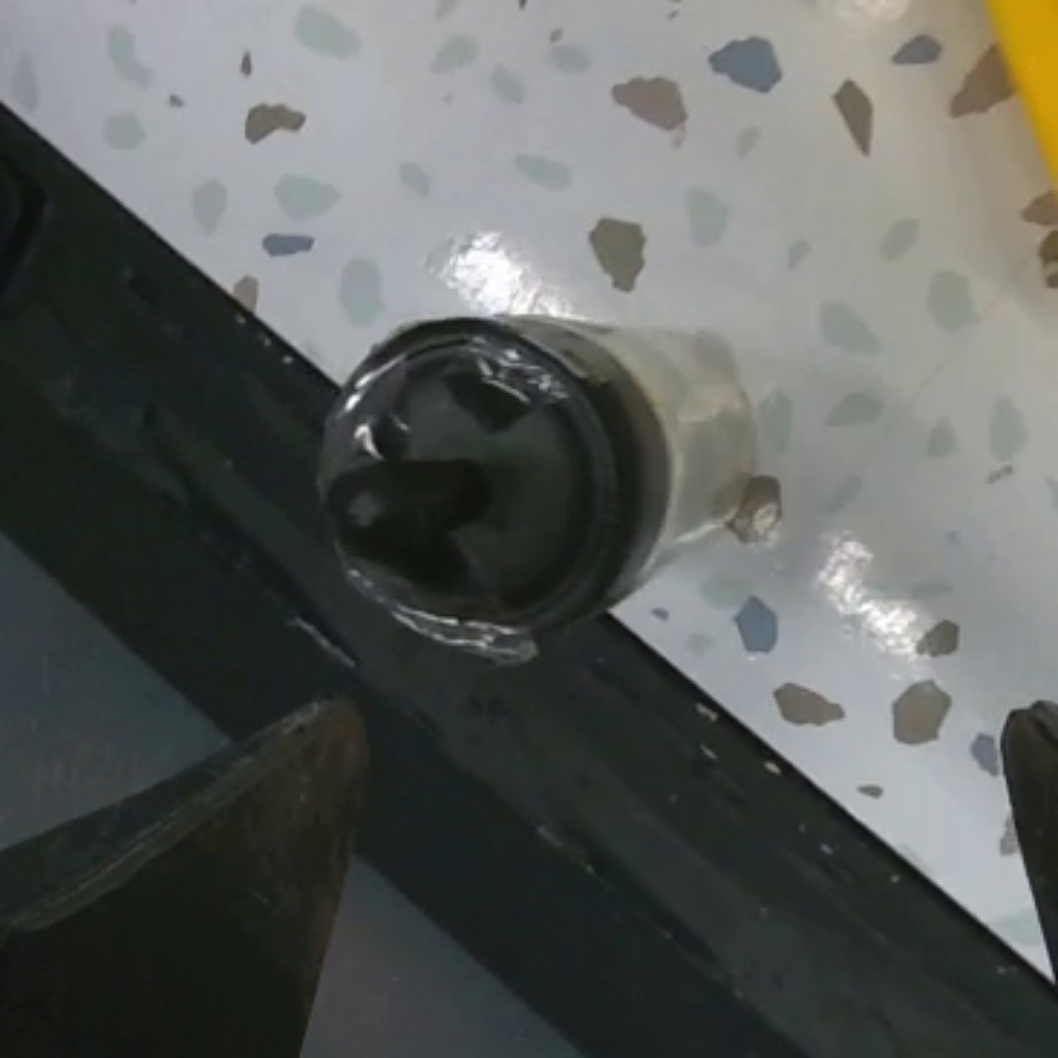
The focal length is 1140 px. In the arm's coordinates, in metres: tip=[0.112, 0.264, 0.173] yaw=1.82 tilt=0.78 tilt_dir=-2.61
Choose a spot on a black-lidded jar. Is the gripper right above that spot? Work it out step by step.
Black-lidded jar: at (514, 462)
Where the gripper would land: (844, 583)
Error right in the picture: about -0.043 m
Error up in the picture: about 0.034 m
Picture right, in the arm's axes = (cos(yaw), sin(yaw)) = (cos(1.82), sin(1.82)) = (-0.247, 0.969)
Picture up, in the arm's axes = (-sin(yaw), cos(yaw)) = (-0.969, -0.247)
Move = error right * picture right + error up * picture up = -0.043 * (-0.247, 0.969) + 0.034 * (-0.969, -0.247) = (-0.022, -0.050) m
Goal = tip + move = (0.112, 0.264) + (-0.022, -0.050) = (0.090, 0.214) m
Length of the move = sqrt((-0.022)^2 + (-0.050)^2) = 0.055 m
Lined up (within 0.02 m)? 0.055 >= 0.02, so no
